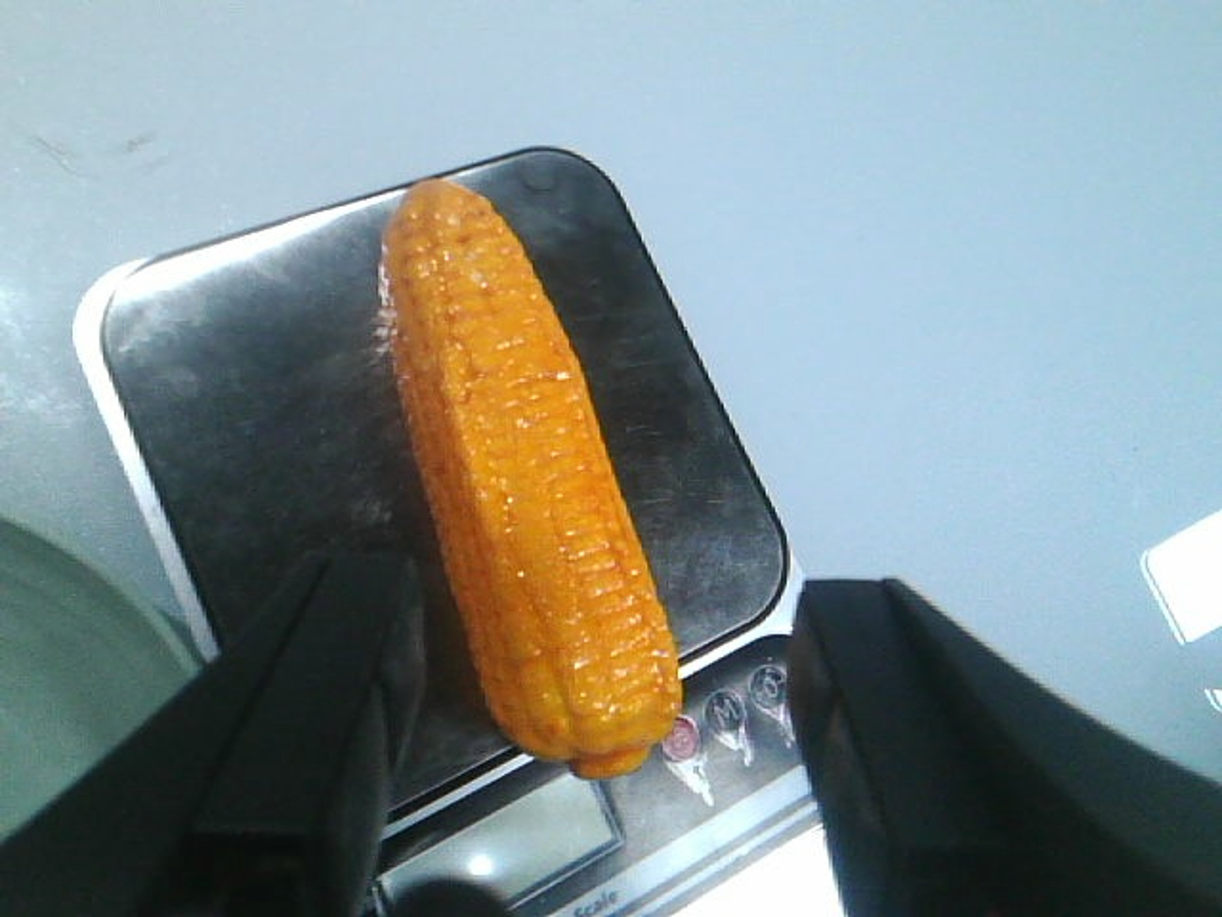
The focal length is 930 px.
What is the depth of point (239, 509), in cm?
21.2
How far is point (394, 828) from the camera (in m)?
0.21
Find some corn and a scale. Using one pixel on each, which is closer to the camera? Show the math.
Corn: at (569, 640), depth ≈ 18.3 cm
Scale: at (235, 358), depth ≈ 22.0 cm
Compare the depths: 18.3 < 22.0
Answer: corn
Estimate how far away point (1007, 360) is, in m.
0.32
